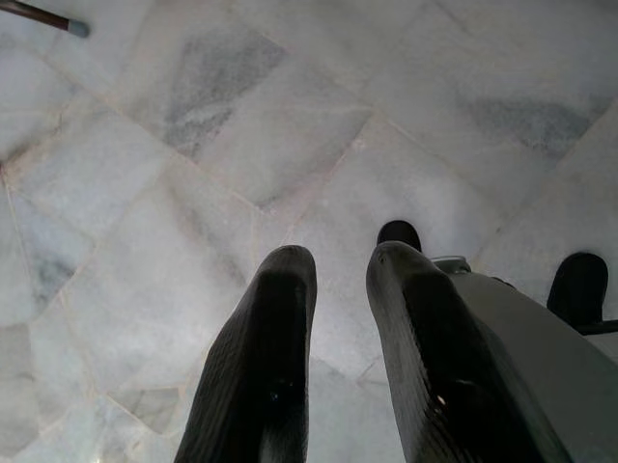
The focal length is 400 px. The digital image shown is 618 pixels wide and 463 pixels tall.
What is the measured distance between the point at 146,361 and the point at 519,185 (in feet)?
2.370

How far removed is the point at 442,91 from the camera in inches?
24.96

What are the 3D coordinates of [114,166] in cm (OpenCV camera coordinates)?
(-36.4, -12.0, 72.7)

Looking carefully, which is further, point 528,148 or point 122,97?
point 122,97

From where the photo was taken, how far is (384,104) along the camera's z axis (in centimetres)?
64.8

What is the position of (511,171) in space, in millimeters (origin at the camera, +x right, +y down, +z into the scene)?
(317, -95, 623)

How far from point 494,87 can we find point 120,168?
662mm

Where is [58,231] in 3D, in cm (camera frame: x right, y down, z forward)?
(-48.4, 0.2, 75.2)

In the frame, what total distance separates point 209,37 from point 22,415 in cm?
81.6

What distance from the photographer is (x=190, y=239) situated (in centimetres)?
71.0

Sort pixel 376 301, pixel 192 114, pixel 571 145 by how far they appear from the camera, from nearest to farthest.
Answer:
1. pixel 376 301
2. pixel 571 145
3. pixel 192 114

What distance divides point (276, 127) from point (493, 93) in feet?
1.169

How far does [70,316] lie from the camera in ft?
2.481

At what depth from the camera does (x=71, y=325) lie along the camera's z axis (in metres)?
0.756

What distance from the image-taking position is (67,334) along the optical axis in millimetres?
759

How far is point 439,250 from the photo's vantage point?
2.107ft

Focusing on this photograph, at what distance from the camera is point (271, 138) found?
0.678 meters

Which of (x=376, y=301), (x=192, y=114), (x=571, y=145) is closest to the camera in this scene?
(x=376, y=301)

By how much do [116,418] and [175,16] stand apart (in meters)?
0.754

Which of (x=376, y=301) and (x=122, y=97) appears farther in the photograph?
(x=122, y=97)

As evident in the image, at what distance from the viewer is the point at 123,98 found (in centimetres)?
71.9

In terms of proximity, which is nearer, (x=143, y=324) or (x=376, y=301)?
(x=376, y=301)

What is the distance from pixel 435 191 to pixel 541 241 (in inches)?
7.17
